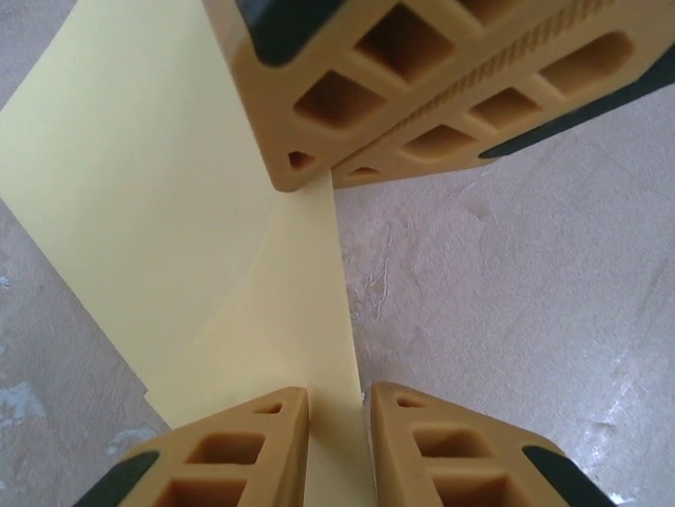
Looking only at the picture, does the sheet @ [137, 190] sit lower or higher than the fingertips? Higher
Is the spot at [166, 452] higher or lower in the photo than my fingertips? Lower
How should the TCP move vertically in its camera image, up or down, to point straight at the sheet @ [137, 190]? Up
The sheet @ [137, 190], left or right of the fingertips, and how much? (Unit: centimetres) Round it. Left 7cm
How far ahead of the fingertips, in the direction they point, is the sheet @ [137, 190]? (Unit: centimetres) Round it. Approx. 7cm
